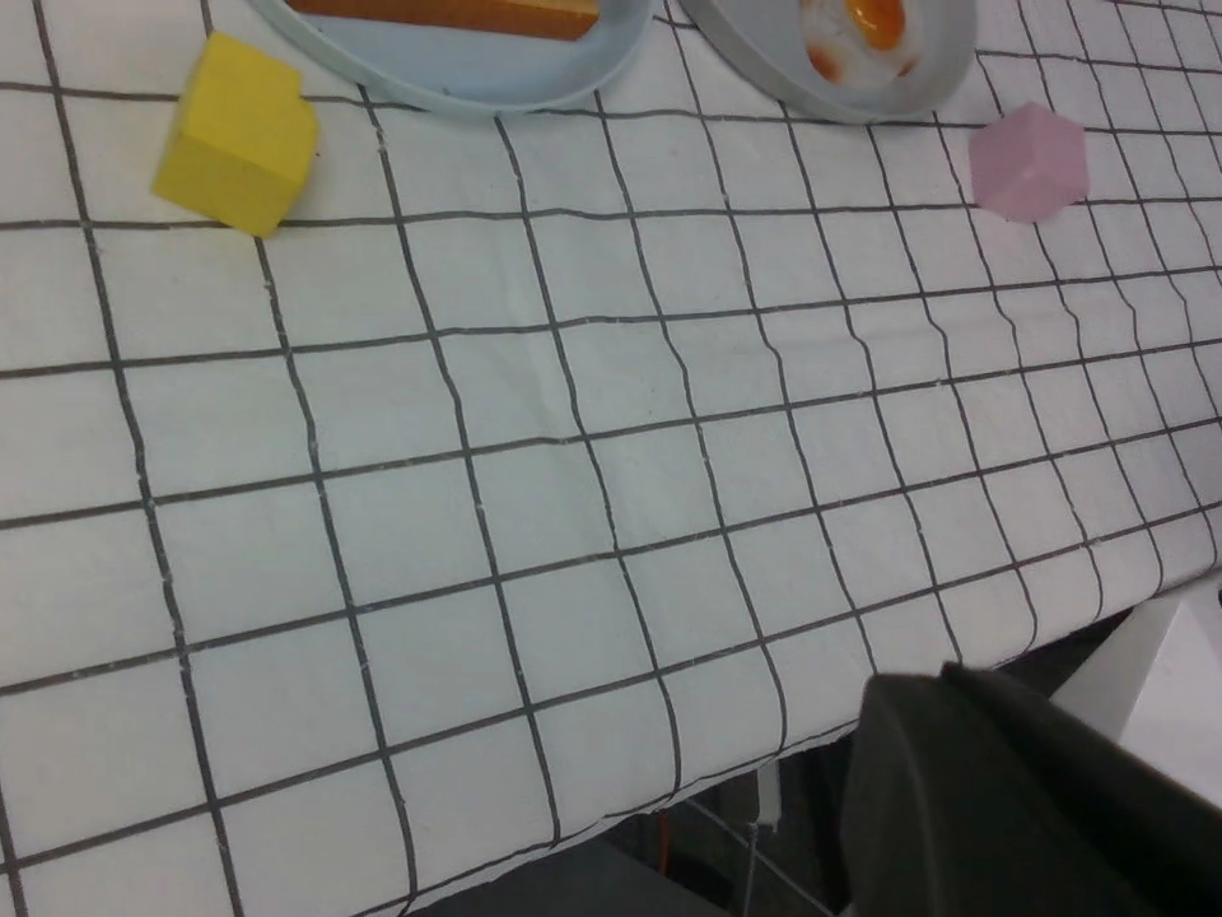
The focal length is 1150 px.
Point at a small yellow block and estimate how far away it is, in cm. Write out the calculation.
Pixel: (242, 142)
Endpoints: (209, 215), (277, 60)
Apparent size = √((277 - 209)² + (215 - 60)²) = 169 px
Physical size ≈ 4.6 cm
Depth = focal length × physical size / apparent size = 1150 × 4.6 / 169 = 31.3 cm
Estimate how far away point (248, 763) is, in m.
0.292
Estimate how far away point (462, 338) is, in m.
0.359
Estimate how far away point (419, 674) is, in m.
0.322
